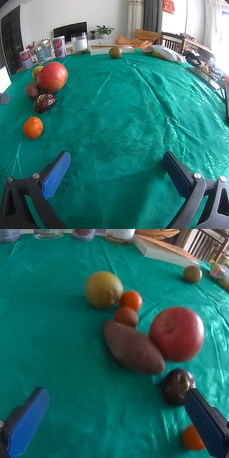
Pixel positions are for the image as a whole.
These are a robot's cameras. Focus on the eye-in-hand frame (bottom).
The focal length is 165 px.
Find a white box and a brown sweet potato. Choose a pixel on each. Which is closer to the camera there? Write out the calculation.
White box: at (165, 251), depth ≈ 41.4 cm
Brown sweet potato: at (133, 349), depth ≈ 16.3 cm
Depths: 16.3 < 41.4
Closer to the camera: brown sweet potato
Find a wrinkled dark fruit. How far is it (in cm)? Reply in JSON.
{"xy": [178, 385], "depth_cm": 16.1}
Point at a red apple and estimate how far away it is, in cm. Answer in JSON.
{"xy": [176, 333], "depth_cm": 16.2}
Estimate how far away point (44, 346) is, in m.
0.173
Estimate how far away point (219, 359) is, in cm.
23.5
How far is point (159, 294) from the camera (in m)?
0.296
